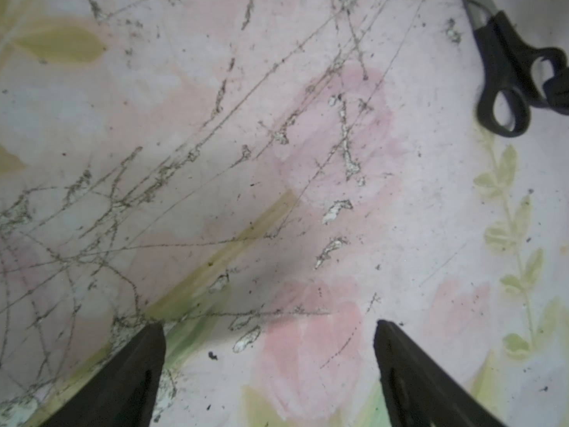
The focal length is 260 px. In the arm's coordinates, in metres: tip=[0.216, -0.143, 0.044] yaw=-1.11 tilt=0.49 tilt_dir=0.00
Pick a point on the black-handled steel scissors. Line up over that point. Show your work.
Black-handled steel scissors: pixel (507, 55)
Where the gripper would land: (255, 301)
Error right in the picture ~ 0.138 m
Error up in the picture ~ 0.117 m
Picture right, in the arm's axes = (cos(yaw), sin(yaw)) = (cos(-1.11), sin(-1.11)) = (0.445, -0.896)
Picture up, in the arm's axes = (-sin(yaw), cos(yaw)) = (0.896, 0.445)
Move = error right * picture right + error up * picture up = 0.138 * (0.445, -0.896) + 0.117 * (0.896, 0.445) = (0.166, -0.072) m
Goal = tip + move = (0.216, -0.143) + (0.166, -0.072) = (0.382, -0.215) m
Length of the move = sqrt(0.166**2 + (-0.072)**2) = 0.181 m
Lined up before the move (within 0.02 m)? 0.181 >= 0.02, so no
